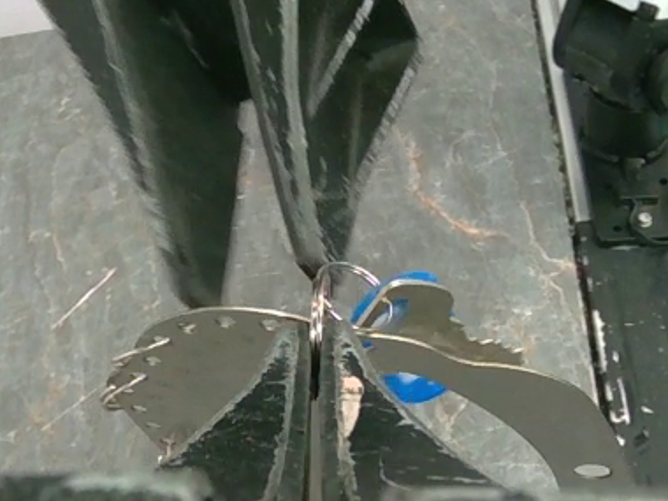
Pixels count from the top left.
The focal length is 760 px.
(1) Given the surface at [586, 370] and the surface at [361, 396], return the one farther from the camera.
Solution: the surface at [586, 370]
(2) Is the surface at [101, 169] or is the surface at [616, 345] the farther one from the camera?
Solution: the surface at [101, 169]
(3) which one is more distant the surface at [306, 257] or the surface at [591, 215]
Solution: the surface at [591, 215]
(4) Let me know whether the surface at [327, 137] is farther from the camera than 200 mm.
Solution: no
